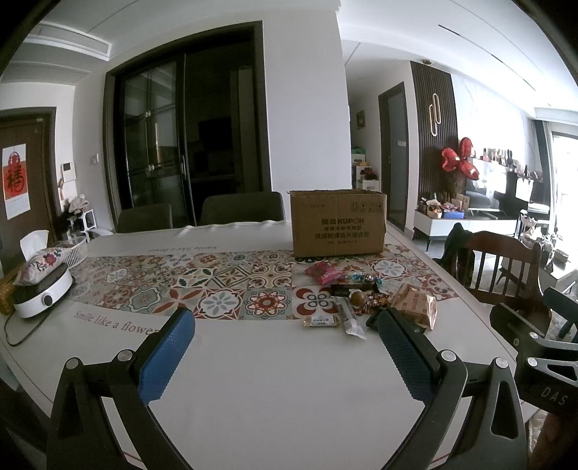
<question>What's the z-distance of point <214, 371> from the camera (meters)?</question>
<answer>Approximately 0.247 meters.</answer>
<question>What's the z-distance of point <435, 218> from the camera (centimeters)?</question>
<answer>Approximately 200.1 centimeters.</answer>
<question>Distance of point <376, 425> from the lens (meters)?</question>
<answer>Approximately 0.162 meters.</answer>
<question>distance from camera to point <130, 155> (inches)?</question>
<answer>Approximately 60.9 inches.</answer>
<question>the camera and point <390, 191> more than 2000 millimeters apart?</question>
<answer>Yes.</answer>
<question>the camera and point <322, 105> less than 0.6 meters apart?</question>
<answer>No.</answer>
